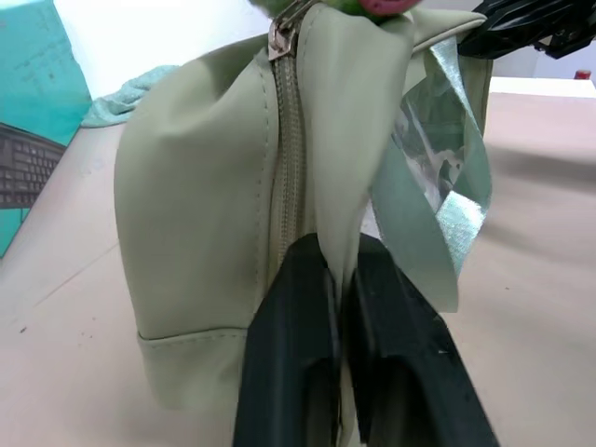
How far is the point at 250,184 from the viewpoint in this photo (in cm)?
9.9

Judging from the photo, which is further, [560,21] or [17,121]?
[17,121]

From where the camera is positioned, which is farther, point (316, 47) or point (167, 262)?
point (167, 262)

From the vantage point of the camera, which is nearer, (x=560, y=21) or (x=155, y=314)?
(x=155, y=314)

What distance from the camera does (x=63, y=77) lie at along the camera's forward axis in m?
0.516

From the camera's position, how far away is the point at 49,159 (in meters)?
0.416

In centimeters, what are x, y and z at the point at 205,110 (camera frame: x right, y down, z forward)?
(-2.5, -3.1, 10.0)

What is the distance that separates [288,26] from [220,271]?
2.69 inches

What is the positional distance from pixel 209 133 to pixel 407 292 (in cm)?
6.2

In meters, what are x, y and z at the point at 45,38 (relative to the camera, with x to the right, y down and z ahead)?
(-0.336, -0.245, 0.485)

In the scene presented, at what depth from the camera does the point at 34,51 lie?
1.457ft

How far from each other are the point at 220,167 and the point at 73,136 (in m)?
0.511

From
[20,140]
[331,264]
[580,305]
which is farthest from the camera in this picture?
[20,140]

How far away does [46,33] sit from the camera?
492mm

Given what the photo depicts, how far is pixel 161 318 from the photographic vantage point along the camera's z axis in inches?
4.49

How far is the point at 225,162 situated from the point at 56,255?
0.271 meters

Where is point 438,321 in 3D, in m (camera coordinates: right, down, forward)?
(0.025, 0.017, 0.065)

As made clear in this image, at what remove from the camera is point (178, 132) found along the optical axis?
9.5cm

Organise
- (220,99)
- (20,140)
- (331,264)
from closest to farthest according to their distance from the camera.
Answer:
(331,264) < (220,99) < (20,140)

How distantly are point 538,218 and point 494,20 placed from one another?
0.150 meters

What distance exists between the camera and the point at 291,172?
0.317ft

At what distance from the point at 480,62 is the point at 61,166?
45.0cm

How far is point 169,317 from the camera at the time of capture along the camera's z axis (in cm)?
11.4
